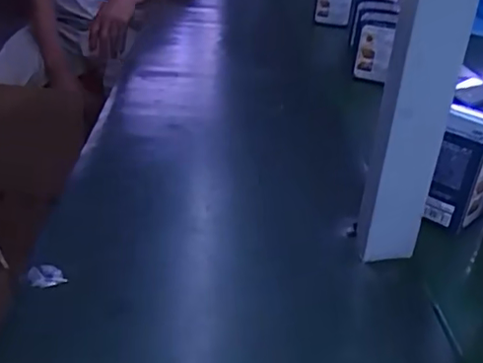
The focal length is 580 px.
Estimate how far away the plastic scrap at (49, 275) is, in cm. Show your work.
Edge pixels: (26, 280), (63, 274)
Real size ≈ 2.8 cm
Size in pixels = √((63 - 26)² + (280 - 274)²) = 37 px
Depth = focal length × real size / size in pixels = 580 × 2.8 / 37 = 43.9 cm
